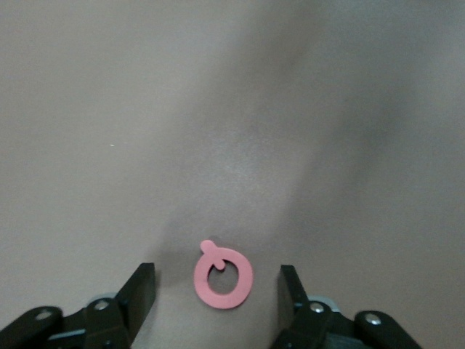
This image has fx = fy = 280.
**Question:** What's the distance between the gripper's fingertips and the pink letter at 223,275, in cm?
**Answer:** 0.8 cm

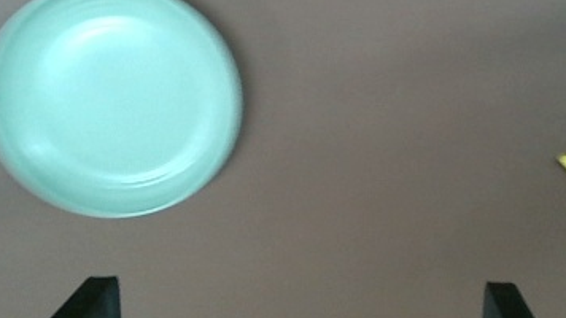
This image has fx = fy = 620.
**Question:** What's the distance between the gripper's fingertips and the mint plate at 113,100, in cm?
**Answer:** 40.4 cm

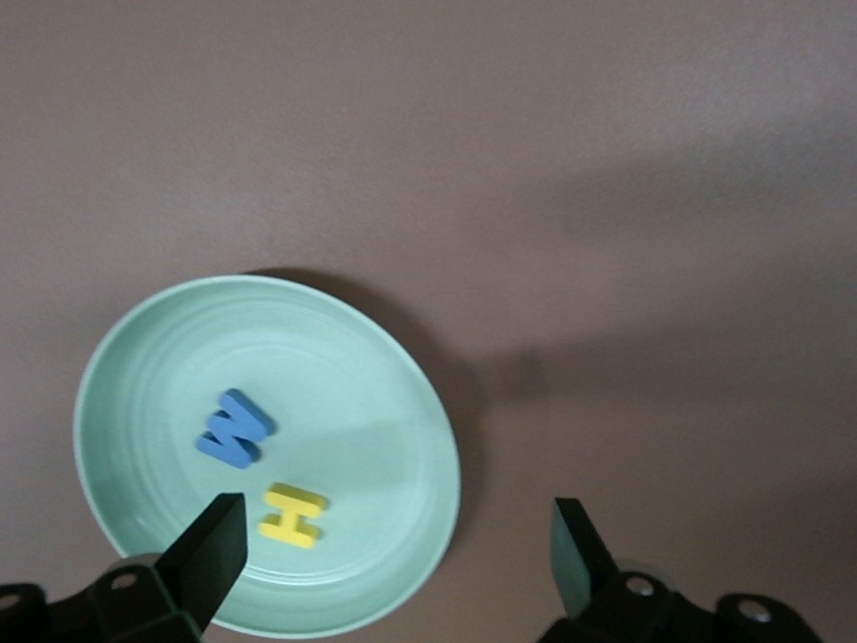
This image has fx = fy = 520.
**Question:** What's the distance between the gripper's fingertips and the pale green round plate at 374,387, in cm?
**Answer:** 10.5 cm

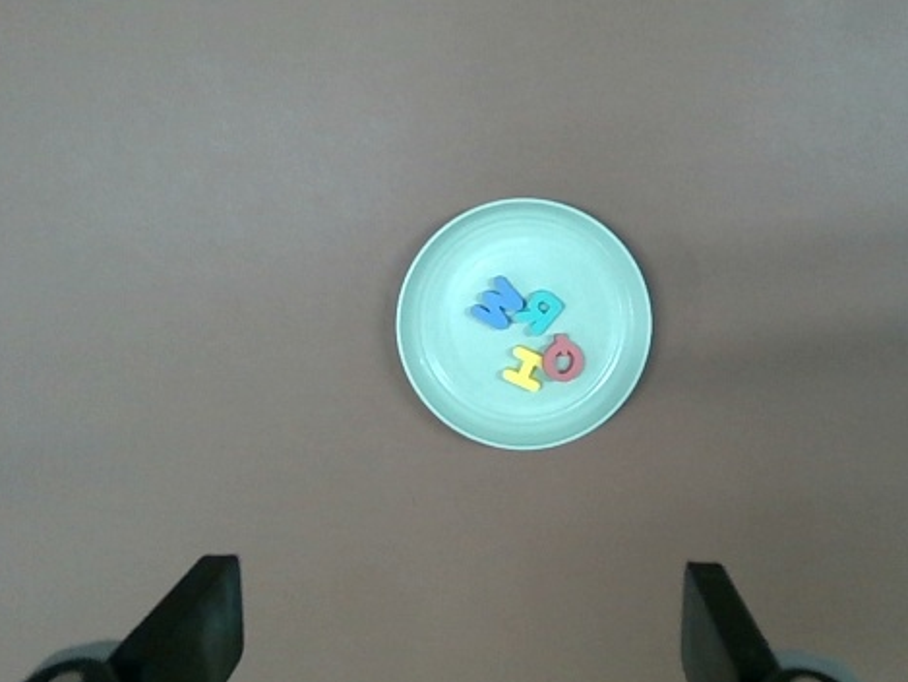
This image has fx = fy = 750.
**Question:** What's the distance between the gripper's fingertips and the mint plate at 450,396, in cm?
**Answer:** 44.8 cm

